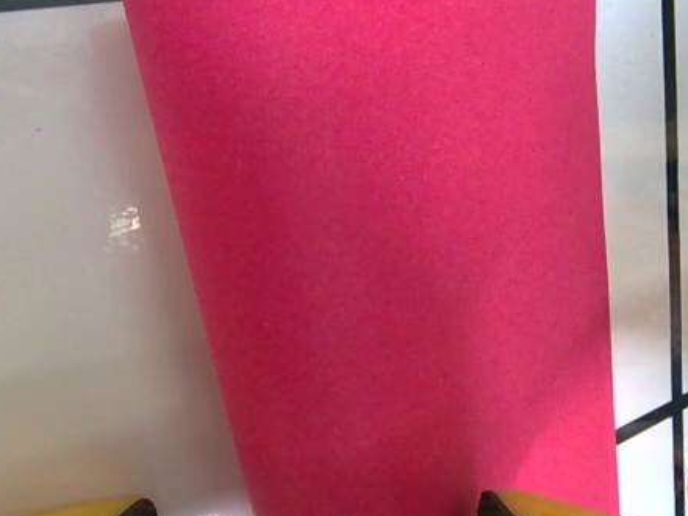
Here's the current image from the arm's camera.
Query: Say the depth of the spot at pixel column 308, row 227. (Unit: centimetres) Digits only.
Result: 8.9
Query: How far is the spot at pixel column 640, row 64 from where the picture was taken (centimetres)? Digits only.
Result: 12.8
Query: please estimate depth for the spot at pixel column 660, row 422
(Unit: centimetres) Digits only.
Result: 14.7
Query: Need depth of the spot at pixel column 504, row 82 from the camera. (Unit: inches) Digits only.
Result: 4.4
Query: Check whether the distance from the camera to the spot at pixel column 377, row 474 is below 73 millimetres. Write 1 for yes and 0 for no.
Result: 0
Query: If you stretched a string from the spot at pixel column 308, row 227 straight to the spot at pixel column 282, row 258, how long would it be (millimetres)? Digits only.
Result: 6
